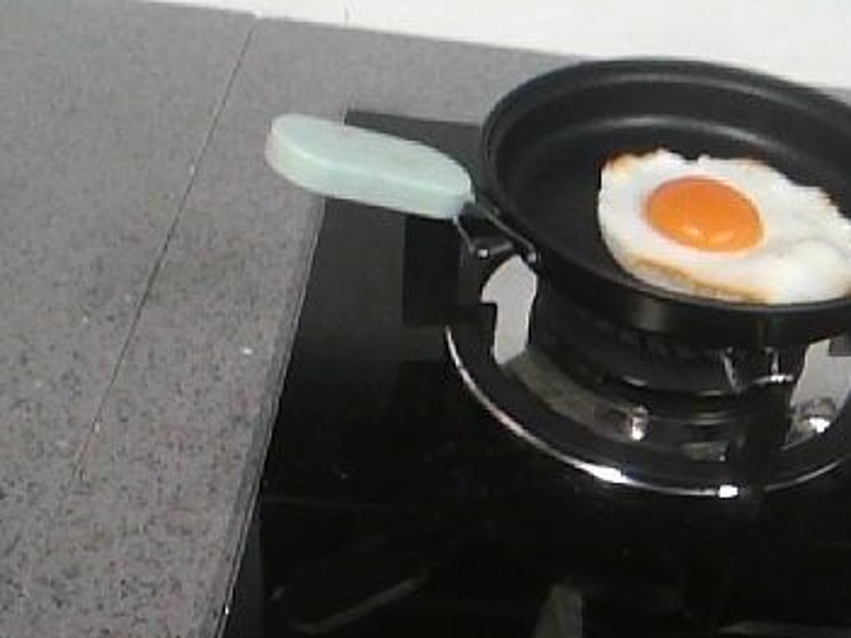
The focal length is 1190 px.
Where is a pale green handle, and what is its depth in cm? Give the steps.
Pixel: (338, 161)
Edge pixels: (267, 142), (471, 195)
Apparent size = √((471 − 267)² + (195 − 142)²) = 211 px
Actual size ≈ 6.3 cm
Depth = focal length × actual size / apparent size = 1190 × 6.3 / 211 = 35.5 cm
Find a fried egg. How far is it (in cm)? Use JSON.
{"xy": [706, 226], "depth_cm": 41.3}
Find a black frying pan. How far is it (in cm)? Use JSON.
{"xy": [575, 117], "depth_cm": 46.5}
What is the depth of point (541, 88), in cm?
45.2
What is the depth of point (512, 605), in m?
0.38
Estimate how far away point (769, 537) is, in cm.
41.1
